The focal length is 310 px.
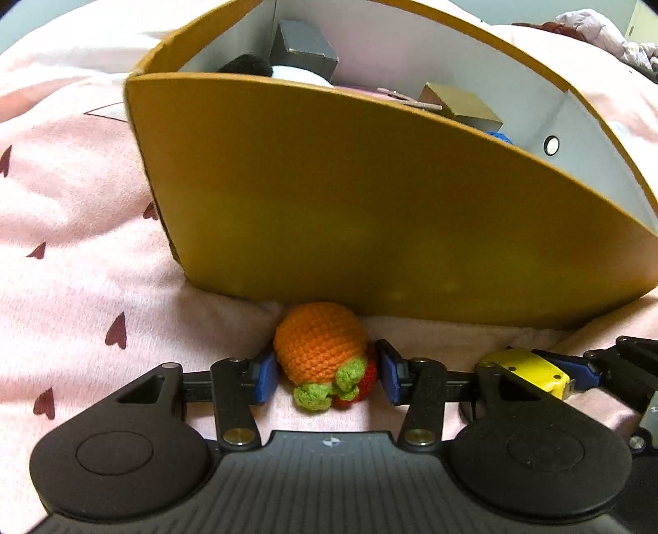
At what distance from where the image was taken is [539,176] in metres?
0.070

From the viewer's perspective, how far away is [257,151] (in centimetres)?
7.0

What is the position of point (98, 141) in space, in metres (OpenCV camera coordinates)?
(-0.112, -0.064, 0.106)

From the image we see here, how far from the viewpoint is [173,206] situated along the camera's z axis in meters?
0.089

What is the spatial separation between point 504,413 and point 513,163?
2.55 inches

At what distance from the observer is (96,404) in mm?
59

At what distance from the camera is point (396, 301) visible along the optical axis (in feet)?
0.474

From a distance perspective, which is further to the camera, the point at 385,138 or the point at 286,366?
the point at 286,366

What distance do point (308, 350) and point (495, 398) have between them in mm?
73

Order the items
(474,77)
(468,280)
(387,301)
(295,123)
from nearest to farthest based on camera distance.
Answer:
(295,123)
(468,280)
(387,301)
(474,77)

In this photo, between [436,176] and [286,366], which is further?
[286,366]

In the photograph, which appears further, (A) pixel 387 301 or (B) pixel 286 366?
(A) pixel 387 301

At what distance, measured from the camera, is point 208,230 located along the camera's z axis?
10.0cm

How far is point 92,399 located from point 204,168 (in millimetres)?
92

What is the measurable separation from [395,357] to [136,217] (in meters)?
0.138

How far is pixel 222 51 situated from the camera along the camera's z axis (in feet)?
0.333

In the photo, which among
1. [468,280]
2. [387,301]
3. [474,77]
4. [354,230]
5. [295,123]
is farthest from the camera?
[474,77]

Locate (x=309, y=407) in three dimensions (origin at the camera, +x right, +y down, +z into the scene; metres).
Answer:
(-0.009, 0.057, 0.122)

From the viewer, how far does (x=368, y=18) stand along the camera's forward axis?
0.598 feet

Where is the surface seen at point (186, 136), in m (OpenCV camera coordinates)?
(-0.036, -0.035, 0.066)

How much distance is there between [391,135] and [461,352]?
13.9cm

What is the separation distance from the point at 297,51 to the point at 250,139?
0.128m

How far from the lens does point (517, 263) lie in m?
0.109
